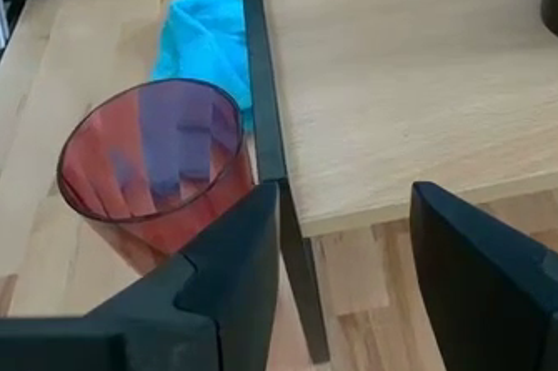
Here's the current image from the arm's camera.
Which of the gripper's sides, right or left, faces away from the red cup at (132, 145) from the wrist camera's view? right
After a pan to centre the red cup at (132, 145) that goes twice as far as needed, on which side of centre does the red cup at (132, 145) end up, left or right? right
